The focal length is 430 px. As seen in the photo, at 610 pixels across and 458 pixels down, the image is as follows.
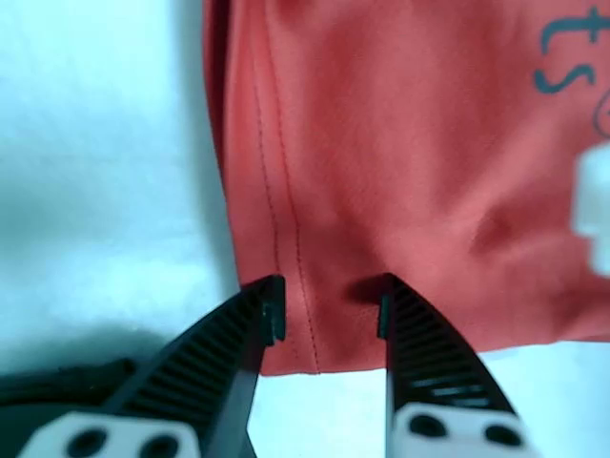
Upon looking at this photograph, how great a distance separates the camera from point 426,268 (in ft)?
0.437

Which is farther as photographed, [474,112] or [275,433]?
[275,433]

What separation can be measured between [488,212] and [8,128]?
0.133m

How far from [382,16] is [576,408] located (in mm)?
160

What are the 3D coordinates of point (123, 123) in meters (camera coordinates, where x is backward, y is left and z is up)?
(-0.110, 0.046, 0.027)

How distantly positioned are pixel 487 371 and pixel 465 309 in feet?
0.180

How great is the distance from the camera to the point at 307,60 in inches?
4.13

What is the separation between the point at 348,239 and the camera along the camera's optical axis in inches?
4.97

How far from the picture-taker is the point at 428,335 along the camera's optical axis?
0.332 ft

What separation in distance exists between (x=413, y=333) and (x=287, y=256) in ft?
0.145

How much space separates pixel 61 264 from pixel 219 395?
0.073 meters

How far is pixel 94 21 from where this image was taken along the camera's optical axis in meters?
0.099

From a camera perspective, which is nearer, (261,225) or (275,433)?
(261,225)

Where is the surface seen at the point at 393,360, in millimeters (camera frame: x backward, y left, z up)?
(-94, -19, -29)

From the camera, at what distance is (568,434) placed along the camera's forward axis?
6.80 inches

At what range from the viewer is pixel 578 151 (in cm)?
12.1

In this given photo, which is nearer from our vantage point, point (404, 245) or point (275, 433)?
point (404, 245)

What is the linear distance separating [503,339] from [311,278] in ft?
0.227

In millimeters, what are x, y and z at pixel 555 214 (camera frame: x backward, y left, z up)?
(-129, -75, 4)

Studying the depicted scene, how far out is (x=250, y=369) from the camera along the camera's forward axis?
0.106 metres

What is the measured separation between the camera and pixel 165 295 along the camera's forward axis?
0.135 metres
